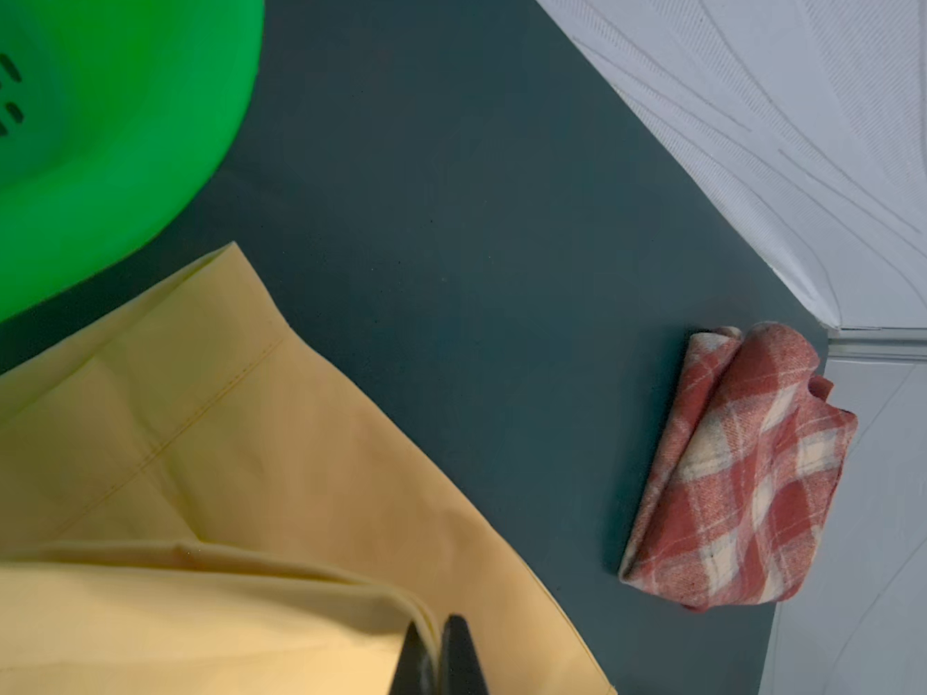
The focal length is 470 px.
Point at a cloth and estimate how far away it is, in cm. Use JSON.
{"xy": [755, 439], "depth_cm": 35.7}
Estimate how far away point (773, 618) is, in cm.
56.1
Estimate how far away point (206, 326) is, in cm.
18.0
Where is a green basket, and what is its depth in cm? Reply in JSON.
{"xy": [1, 126], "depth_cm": 15.0}
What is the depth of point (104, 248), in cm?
8.9
